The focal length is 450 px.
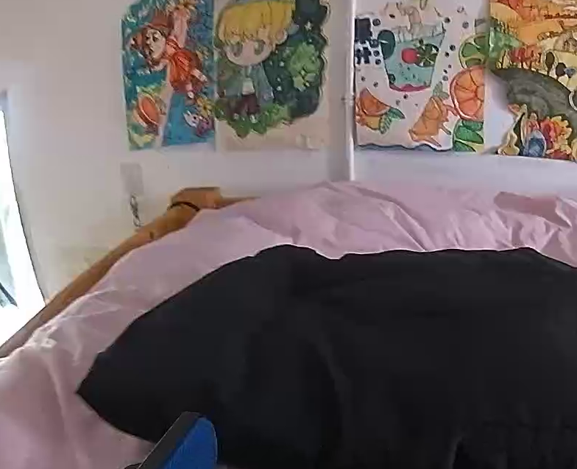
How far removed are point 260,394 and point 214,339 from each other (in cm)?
4.1

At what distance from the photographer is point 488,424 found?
16.9 cm

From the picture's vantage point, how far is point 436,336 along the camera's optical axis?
0.20m

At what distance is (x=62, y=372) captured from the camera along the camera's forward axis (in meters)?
0.32

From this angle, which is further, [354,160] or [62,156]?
[62,156]

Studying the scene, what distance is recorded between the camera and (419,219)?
71.0 cm

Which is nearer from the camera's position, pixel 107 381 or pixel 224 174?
pixel 107 381

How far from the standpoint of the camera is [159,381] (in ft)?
0.66

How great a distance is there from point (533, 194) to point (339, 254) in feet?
1.58

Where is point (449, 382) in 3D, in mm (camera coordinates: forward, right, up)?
(182, 70, -65)

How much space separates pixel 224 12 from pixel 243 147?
0.30 meters

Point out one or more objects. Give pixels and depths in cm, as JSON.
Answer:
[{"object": "dark garment", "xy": [459, 372], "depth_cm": 18.4}]

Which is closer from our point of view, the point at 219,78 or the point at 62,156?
the point at 219,78

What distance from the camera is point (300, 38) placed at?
84.7cm

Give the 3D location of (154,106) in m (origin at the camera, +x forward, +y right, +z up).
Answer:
(0.984, -0.318, 0.294)

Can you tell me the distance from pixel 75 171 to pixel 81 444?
1.01 metres

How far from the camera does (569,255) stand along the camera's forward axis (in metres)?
0.61

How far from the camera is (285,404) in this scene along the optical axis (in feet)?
0.63
